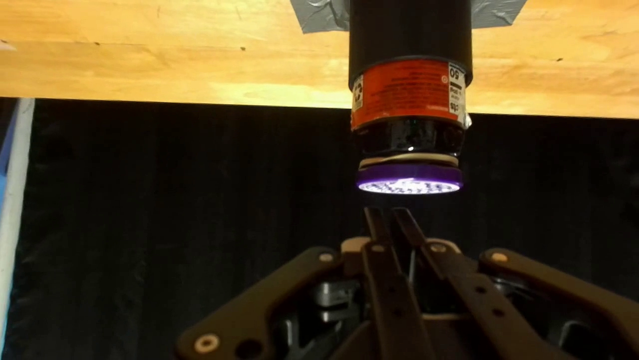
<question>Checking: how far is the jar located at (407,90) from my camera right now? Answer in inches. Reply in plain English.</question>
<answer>The distance from the camera to the jar located at (407,90) is 8.0 in.</answer>
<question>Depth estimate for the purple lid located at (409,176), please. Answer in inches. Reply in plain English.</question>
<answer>The range from the camera to the purple lid located at (409,176) is 7.9 in.</answer>
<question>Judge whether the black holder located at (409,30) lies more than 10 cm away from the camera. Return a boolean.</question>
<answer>true</answer>
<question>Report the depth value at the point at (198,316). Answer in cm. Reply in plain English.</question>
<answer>The point at (198,316) lies at roughly 69.9 cm from the camera.</answer>
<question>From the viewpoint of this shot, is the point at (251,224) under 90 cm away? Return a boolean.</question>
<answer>true</answer>
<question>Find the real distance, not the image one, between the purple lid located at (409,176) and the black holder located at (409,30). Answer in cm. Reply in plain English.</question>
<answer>The estimated distance from the black holder located at (409,30) to the purple lid located at (409,176) is 8.3 cm.</answer>
